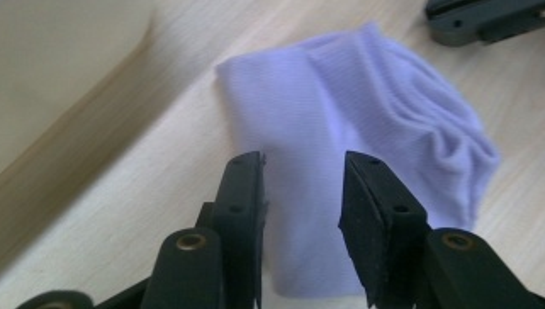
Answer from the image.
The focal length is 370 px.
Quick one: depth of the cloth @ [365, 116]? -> 11.6 cm, roughly.
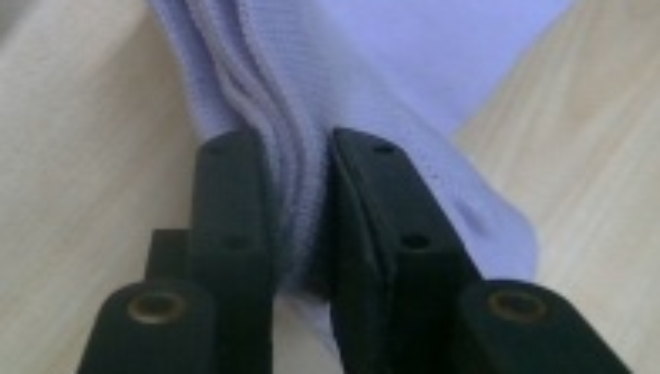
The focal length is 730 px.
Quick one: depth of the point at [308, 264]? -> 10.3 cm, roughly.
